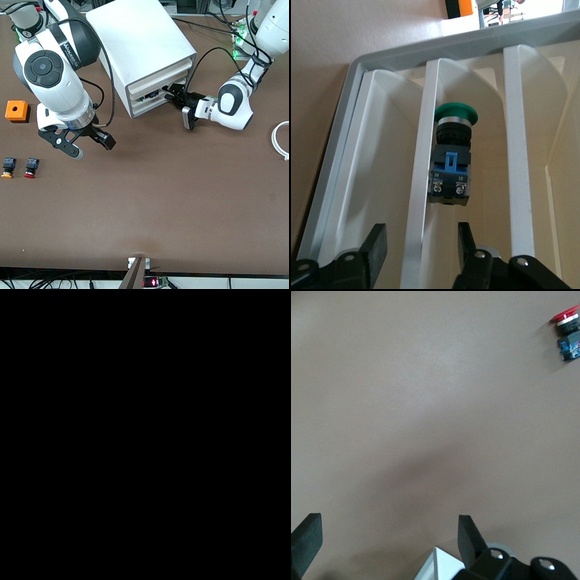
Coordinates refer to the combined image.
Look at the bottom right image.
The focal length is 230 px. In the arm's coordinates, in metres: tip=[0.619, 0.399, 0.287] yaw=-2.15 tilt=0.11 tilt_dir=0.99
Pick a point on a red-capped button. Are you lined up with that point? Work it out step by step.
Red-capped button: pixel (571, 336)
Spot straight below the gripper: (417, 449)
Error right in the image ≈ 0.255 m
Error up in the image ≈ 0.193 m
Image right, in the arm's axes = (cos(yaw), sin(yaw)) = (cos(-2.15), sin(-2.15)) = (-0.547, -0.837)
Image up, in the arm's axes = (-sin(yaw), cos(yaw)) = (0.837, -0.547)
Move = error right · image right + error up · image up = 0.255 · (-0.547, -0.837) + 0.193 · (0.837, -0.547) = (0.022, -0.319) m
Target = tip + move = (0.619, 0.399) + (0.022, -0.319) = (0.641, 0.080) m
Length of the move = √(0.022² + (-0.319)²) = 0.320 m
Lined up (within 0.02 m)? 0.320 ≥ 0.02, so no
